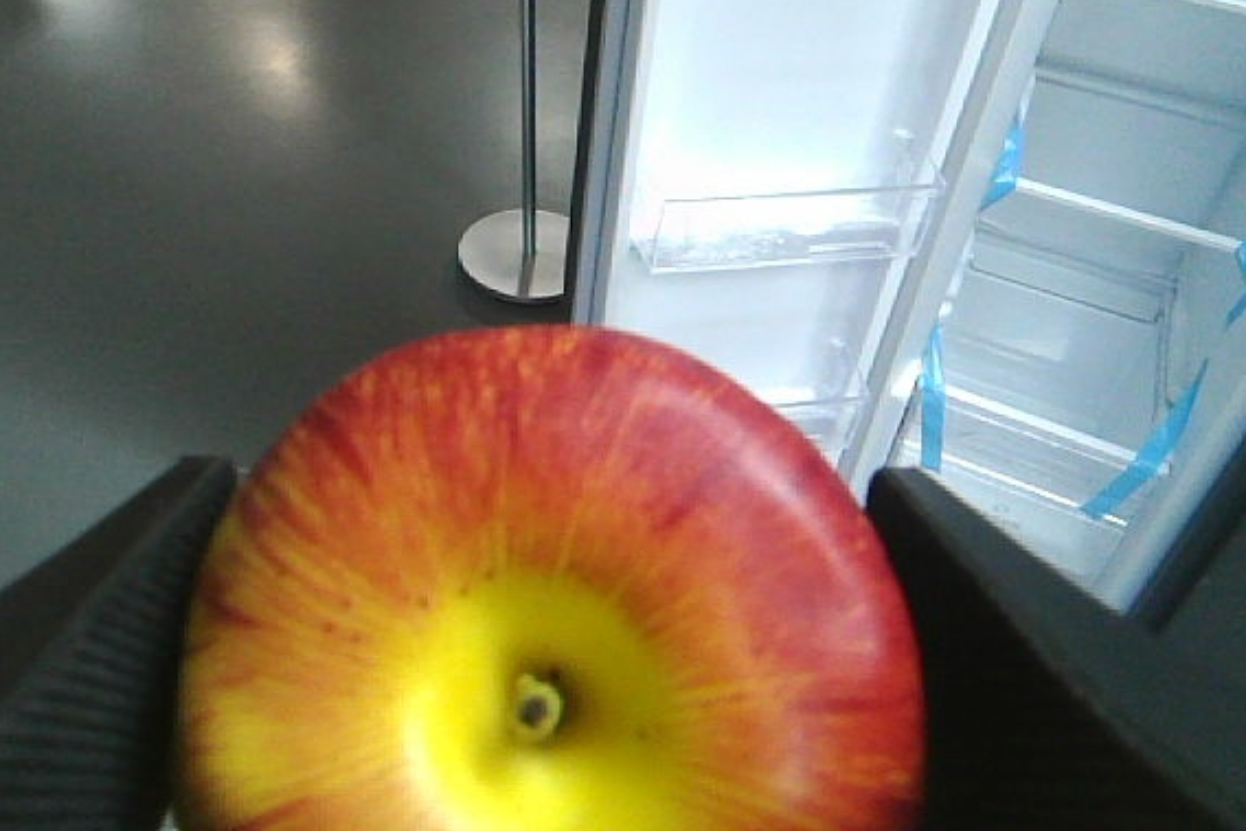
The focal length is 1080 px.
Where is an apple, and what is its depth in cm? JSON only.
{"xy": [538, 584], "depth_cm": 9.0}
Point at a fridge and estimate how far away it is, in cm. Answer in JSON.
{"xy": [922, 75], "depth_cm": 98.3}
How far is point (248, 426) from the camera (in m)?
1.713
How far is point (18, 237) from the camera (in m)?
2.051
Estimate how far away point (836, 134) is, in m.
1.011
